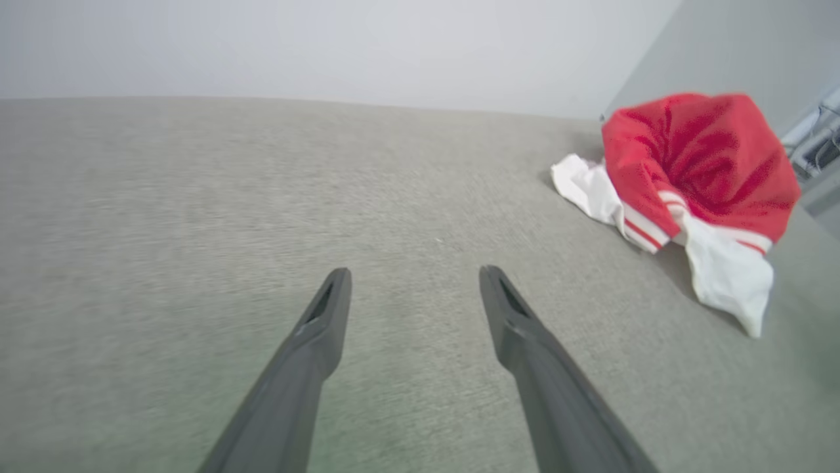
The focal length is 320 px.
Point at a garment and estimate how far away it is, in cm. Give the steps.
Location: (696, 164)
Edges: (654, 253), (761, 113)
Span in pixels = sqrt((761 - 654)^2 + (253 - 113)^2) = 176 px
True span: about 13.4 cm
Depth = focal length * true span / span in pixels = 320 * 13.4 / 176 = 24.4 cm
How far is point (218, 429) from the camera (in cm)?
12.2
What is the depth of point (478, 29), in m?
0.45
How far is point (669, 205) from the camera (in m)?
0.24
